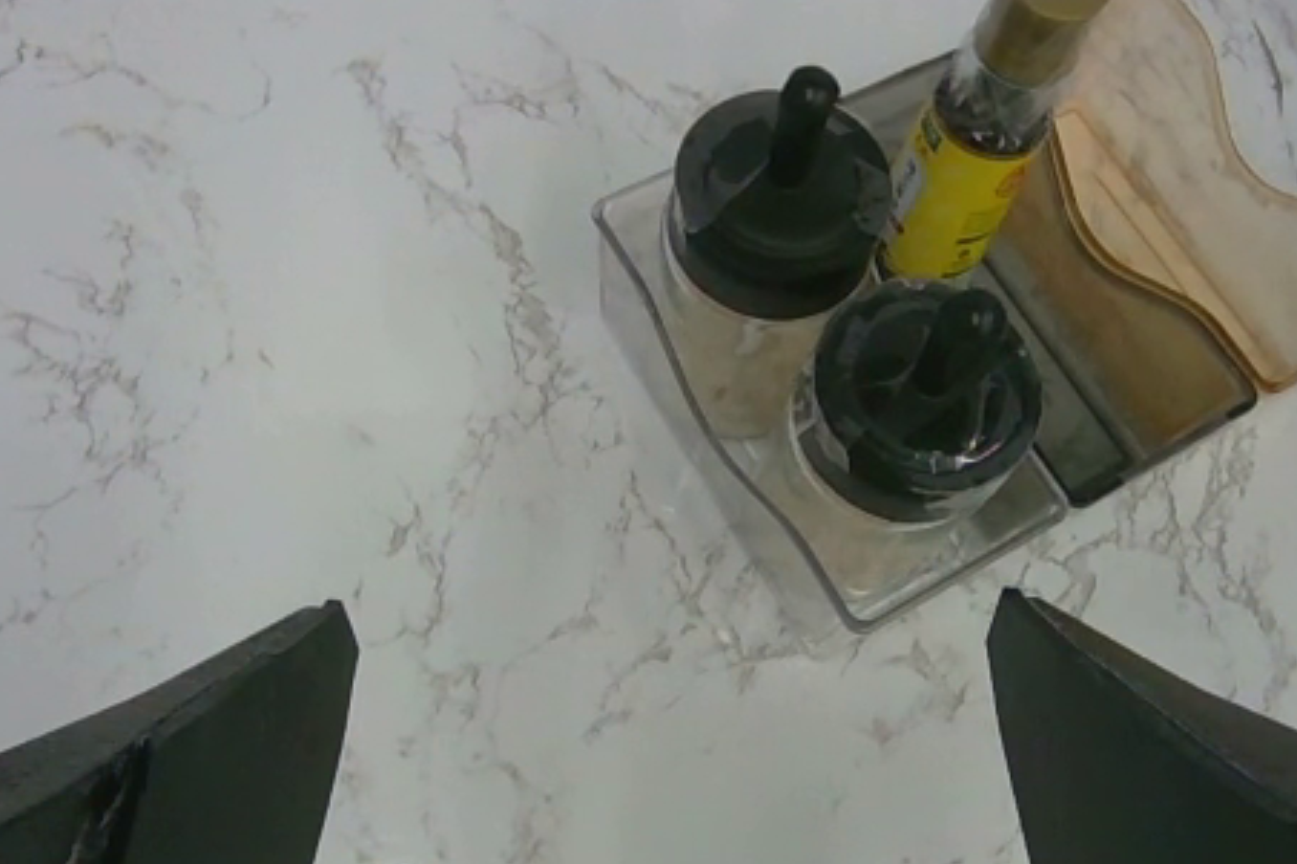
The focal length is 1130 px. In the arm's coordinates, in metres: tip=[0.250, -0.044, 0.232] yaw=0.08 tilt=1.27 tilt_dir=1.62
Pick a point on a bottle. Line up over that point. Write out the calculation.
Bottle: at (985, 124)
Going straight down, the gripper lands at: (602, 814)
Error right in the image ≈ 0.102 m
Error up in the image ≈ 0.180 m
Image right, in the arm's axes = (cos(yaw), sin(yaw)) = (cos(0.08), sin(0.08)) = (0.997, 0.080)
Image up, in the arm's axes = (-sin(yaw), cos(yaw)) = (-0.080, 0.997)
Move = error right * image right + error up * image up = 0.102 * (0.997, 0.080) + 0.180 * (-0.080, 0.997) = (0.087, 0.188) m
Target = tip + move = (0.250, -0.044) + (0.087, 0.188) = (0.337, 0.144) m
Length of the move = sqrt(0.087^2 + 0.188^2) = 0.207 m
Lined up to begin with (within 0.02 m)? 0.207 >= 0.02, so no
